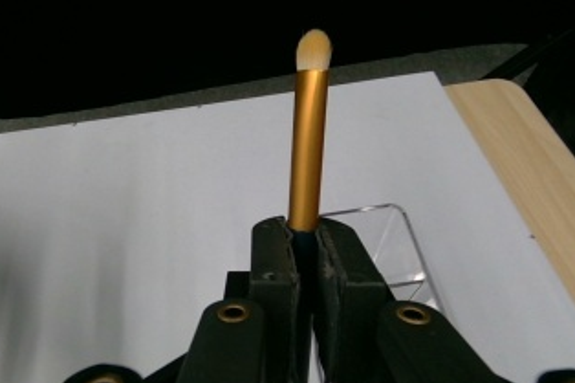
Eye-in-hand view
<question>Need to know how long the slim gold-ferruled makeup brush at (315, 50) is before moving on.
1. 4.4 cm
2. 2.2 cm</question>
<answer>1</answer>
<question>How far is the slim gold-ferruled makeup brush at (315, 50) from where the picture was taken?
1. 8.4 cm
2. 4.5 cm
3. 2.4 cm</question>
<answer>1</answer>
